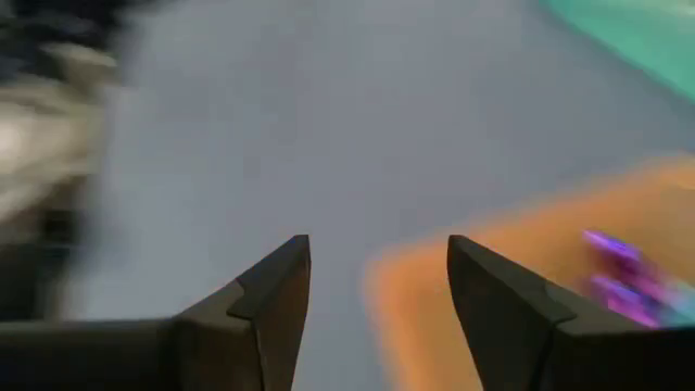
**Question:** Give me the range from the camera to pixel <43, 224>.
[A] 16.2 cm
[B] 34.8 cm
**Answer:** [B]

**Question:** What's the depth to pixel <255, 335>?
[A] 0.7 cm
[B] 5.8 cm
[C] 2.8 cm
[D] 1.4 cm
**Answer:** [B]

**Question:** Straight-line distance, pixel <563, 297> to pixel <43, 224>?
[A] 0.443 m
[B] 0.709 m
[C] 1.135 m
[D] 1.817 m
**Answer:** [A]

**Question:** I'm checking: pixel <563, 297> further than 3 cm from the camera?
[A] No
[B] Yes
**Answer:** [B]

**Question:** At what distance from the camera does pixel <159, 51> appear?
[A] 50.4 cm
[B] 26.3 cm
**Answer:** [A]

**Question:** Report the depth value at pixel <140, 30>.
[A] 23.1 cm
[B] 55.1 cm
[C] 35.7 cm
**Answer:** [B]

